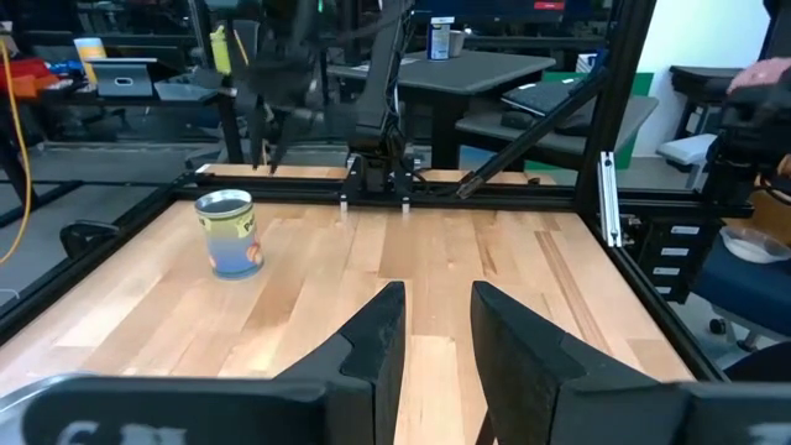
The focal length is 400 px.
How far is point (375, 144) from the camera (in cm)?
64.0
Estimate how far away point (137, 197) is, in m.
2.652
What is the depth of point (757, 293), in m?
0.995
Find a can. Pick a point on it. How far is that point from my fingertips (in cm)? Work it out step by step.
Where the fingertips would meet: at (436, 296), depth ≈ 11.0 cm
Can: at (224, 208), depth ≈ 50.2 cm
Forward = object depth − fingertip depth = 50.2 − 11.0 = 39.2 cm
Right of the fingertips ≈ -23.0 cm
Down from the fingertips ≈ -4.2 cm
Straight-line distance = √(forward² + right² + down²) = √(39.2² + (-23.0)² + (-4.2)²) = 45.6 cm
